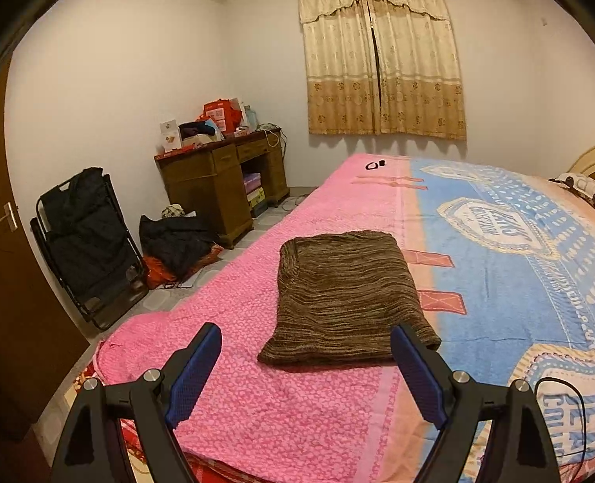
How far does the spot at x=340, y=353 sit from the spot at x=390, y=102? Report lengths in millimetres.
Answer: About 2112 millimetres.
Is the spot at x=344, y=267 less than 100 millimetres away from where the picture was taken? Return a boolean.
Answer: False
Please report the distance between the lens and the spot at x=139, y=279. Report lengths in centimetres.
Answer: About 133.6 centimetres.
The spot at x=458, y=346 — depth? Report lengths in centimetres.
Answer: About 21.1 centimetres.
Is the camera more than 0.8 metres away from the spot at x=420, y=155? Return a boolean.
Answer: True
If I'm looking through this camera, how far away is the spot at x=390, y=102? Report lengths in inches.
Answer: About 67.0 inches.
